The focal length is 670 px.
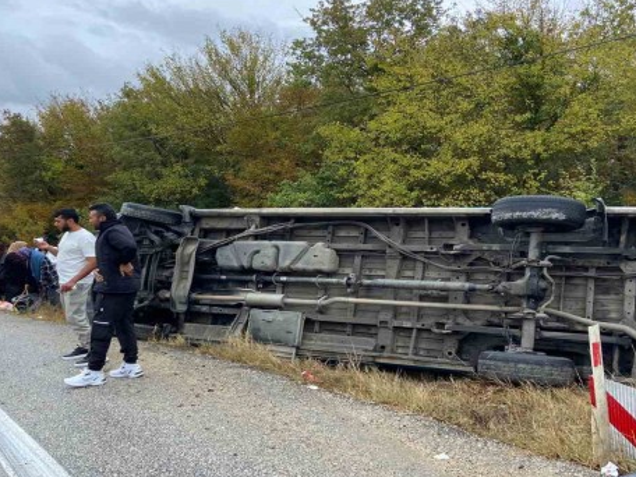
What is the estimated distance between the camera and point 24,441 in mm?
4419

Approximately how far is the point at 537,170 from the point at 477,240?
50.5 ft

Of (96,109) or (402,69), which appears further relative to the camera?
(96,109)

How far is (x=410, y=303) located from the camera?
22.8ft

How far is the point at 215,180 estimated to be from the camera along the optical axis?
36.1 metres

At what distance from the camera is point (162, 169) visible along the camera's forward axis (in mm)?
35780

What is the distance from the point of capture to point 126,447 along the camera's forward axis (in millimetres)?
4316

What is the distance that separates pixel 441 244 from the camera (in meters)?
7.18

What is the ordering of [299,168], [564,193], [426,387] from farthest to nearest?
[299,168]
[564,193]
[426,387]

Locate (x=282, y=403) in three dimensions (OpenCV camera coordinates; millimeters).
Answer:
(-293, 1355, 5454)

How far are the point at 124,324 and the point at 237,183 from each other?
2651cm

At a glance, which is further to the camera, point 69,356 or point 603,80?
point 603,80

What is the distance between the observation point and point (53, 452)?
4215 mm

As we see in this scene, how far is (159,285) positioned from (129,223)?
884 mm

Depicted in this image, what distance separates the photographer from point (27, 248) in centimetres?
1305

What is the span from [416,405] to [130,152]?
1334 inches

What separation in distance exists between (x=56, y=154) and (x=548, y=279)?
4005cm

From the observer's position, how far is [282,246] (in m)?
7.91

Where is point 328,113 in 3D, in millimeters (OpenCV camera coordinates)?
(448, -5465, 29527)

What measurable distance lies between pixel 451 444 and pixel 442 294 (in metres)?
2.70

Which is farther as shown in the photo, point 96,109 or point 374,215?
point 96,109

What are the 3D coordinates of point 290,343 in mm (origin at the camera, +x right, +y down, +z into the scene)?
(-310, 1194, 7557)

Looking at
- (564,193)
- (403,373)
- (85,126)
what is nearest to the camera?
(403,373)
